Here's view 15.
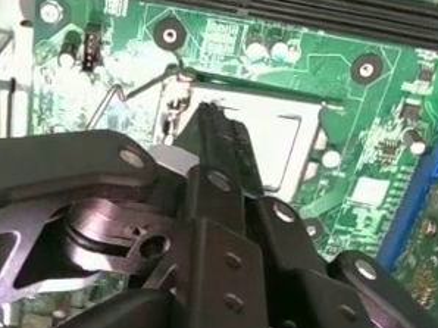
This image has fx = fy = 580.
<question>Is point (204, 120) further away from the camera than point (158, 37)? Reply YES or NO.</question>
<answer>NO</answer>
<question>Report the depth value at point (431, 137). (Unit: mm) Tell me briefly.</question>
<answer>241 millimeters.</answer>
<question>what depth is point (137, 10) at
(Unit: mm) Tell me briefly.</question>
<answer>Estimated at 210 millimeters.</answer>
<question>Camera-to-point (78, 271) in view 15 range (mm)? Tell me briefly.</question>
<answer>Close to 109 millimeters.</answer>
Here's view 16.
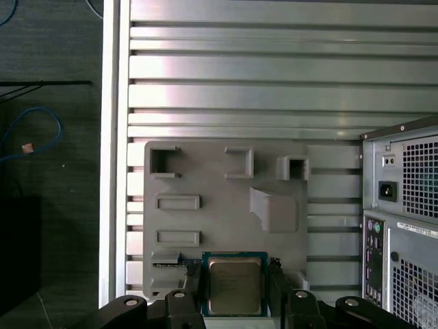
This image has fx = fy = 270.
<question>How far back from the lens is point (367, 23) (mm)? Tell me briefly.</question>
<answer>Around 372 millimeters.</answer>
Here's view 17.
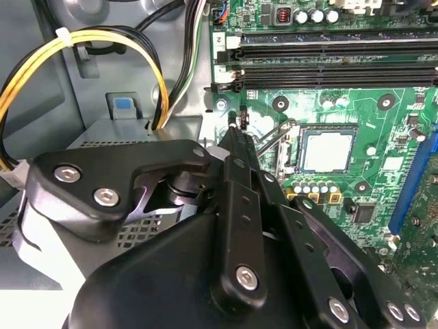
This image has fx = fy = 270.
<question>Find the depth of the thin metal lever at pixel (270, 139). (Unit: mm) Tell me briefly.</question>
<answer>I'd estimate 212 millimeters.</answer>
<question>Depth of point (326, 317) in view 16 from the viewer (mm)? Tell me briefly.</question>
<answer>Around 105 millimeters.</answer>
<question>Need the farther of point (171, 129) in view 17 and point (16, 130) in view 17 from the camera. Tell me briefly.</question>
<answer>Point (171, 129) in view 17, I'd say.</answer>
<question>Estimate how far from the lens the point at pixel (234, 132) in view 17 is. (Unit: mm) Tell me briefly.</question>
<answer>161 millimeters.</answer>
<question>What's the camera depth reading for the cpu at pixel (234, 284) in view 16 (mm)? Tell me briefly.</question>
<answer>I'd say 150 millimeters.</answer>
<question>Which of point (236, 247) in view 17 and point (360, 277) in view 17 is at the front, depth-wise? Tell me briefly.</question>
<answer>That would be point (236, 247) in view 17.</answer>
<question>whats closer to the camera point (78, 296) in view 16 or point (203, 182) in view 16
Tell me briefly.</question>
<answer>Point (203, 182) in view 16 sits closer.</answer>
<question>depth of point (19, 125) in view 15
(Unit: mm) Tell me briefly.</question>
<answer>Depth: 234 millimeters.</answer>
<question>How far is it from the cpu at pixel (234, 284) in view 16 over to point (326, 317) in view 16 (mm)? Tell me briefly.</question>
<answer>Best guess: 57 millimeters.</answer>
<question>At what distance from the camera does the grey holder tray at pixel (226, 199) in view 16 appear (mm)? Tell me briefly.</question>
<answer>It's 360 millimeters away.</answer>
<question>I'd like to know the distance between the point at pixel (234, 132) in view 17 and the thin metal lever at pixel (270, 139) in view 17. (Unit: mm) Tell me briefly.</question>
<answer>It's about 60 millimeters.</answer>
